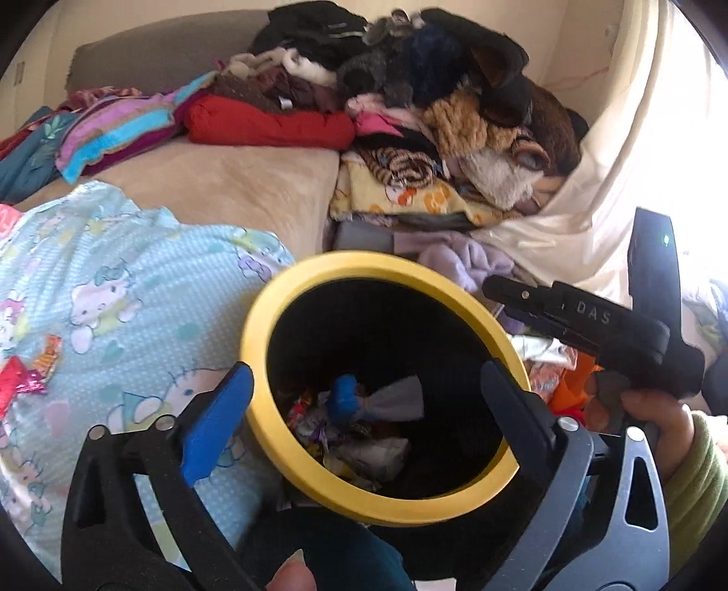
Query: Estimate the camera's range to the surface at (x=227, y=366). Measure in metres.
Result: about 0.210 m
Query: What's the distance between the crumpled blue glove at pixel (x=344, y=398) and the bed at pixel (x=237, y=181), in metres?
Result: about 0.430 m
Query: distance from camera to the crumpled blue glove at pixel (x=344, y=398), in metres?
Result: about 0.310 m
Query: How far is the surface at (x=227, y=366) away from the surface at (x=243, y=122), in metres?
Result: about 0.689 m
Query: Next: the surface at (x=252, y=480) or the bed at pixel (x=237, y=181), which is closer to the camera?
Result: the surface at (x=252, y=480)
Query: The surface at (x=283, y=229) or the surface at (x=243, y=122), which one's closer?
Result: the surface at (x=283, y=229)
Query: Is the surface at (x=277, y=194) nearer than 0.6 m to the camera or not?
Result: yep
